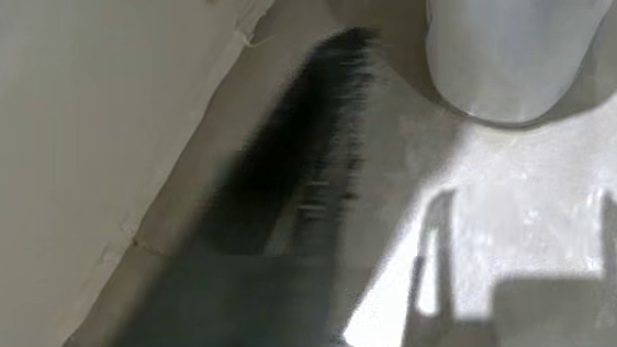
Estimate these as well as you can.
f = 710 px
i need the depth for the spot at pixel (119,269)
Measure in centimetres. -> 29.0 cm.
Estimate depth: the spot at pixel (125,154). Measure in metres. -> 0.268 m.
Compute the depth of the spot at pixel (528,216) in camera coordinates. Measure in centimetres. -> 26.5 cm.
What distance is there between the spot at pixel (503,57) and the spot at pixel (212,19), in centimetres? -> 12.3 cm.
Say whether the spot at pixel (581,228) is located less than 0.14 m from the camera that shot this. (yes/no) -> No.
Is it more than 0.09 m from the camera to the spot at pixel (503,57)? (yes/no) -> Yes.
